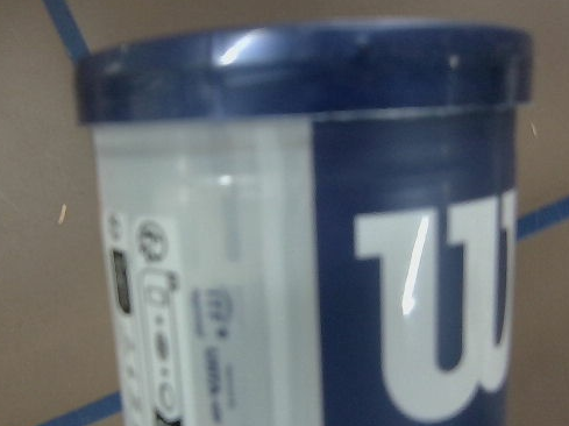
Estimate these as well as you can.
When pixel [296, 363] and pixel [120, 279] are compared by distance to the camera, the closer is pixel [296, 363].
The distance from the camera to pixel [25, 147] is two hundred fifty-five millimetres.
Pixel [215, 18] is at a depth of two hundred fifty-three millimetres.
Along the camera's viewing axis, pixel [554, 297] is two hundred fifty-nine millimetres out.
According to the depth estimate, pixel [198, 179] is eighty-six millimetres from the camera.
